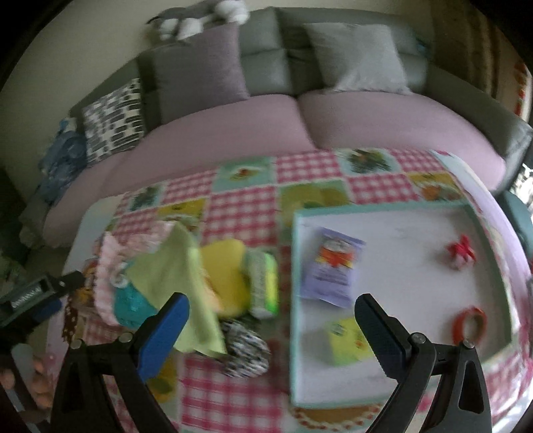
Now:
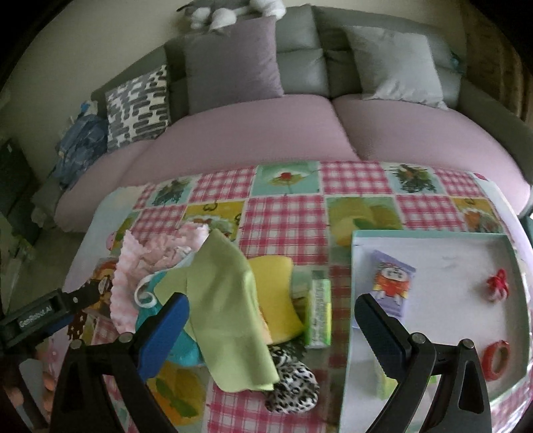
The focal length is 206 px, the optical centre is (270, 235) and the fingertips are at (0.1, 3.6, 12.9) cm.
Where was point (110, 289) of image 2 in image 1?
[94, 283]
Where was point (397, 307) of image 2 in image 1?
[343, 277]
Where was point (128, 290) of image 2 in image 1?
[109, 282]
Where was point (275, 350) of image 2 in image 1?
[227, 320]
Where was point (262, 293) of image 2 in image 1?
[216, 273]
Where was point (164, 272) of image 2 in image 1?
[134, 259]
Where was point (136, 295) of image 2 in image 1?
[113, 279]
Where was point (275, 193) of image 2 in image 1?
[233, 188]
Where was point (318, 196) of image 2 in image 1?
[272, 186]
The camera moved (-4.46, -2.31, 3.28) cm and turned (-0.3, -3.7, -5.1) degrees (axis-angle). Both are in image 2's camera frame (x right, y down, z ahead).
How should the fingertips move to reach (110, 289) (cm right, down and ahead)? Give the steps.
Same point in image 1: (94, 283)
Lens distortion: too large to triangulate
Estimated depth ≈ 20.6 cm
Right of the camera ≈ -21.5 cm
Down from the camera ≈ 7.2 cm
From the fingertips = (right, down, depth) − fingertips = (-21.5, 7.2, 20.6) − (0.1, 3.6, 12.9) = (-21.6, 3.6, 7.7) cm
Between the fingers? no
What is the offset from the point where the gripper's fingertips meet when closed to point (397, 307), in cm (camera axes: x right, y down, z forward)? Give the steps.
Same point in image 1: (343, 277)
Lens distortion: too large to triangulate
Estimated depth ≈ 17.7 cm
Right of the camera ≈ 13.5 cm
Down from the camera ≈ 7.6 cm
From the fingertips = (right, down, depth) − fingertips = (13.5, 7.6, 17.7) − (0.1, 3.6, 12.9) = (13.4, 4.0, 4.8) cm
Between the fingers? no
